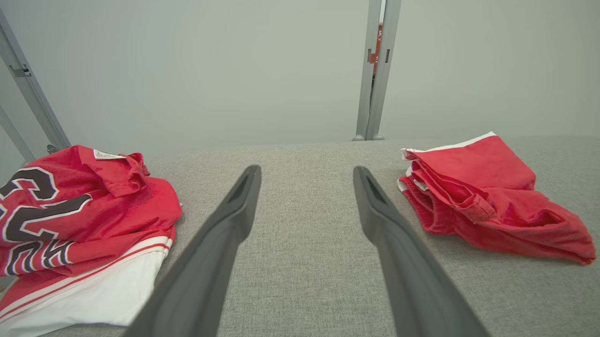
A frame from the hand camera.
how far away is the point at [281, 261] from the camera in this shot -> The point at [281, 261] sits about 22.0 centimeters away.
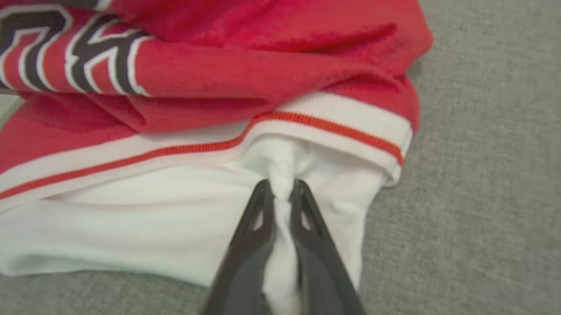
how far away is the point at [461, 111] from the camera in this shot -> The point at [461, 111] sits about 12.7 centimeters away.
